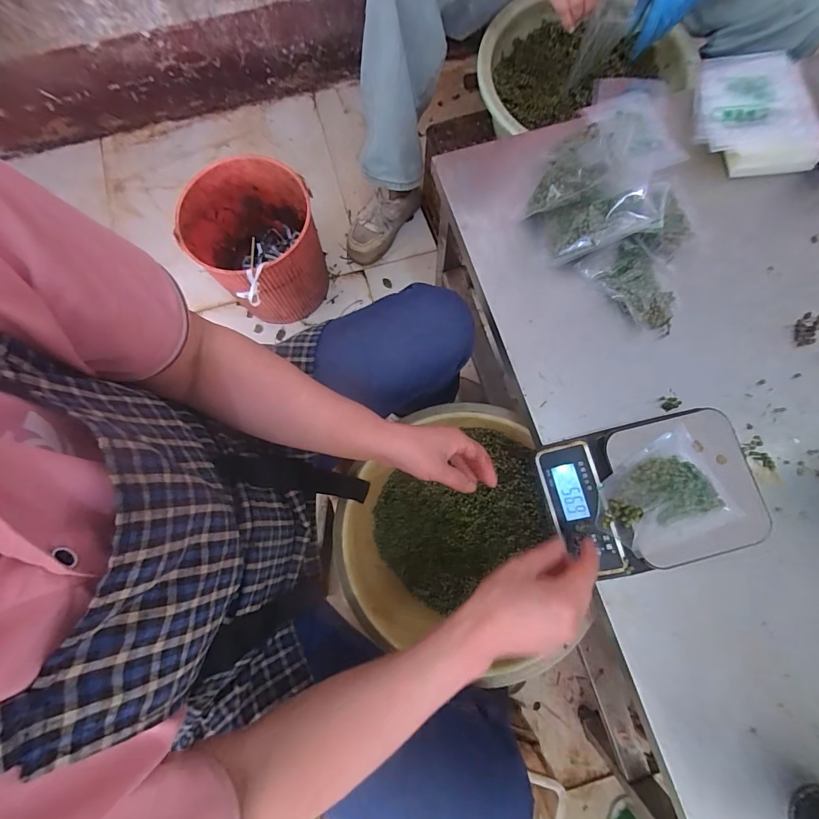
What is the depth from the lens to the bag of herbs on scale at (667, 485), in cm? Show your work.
Edges: (600, 528), (706, 462)
Physical size parallel to the image plane ≈ 12.6 cm
Size in pixels = √((706 - 600)² + (528 - 462)²) = 125 px
Focal length ≈ 400 px
Distance = focal length × physical size / size in pixels = 400 × 12.6 / 125 = 40.3 cm
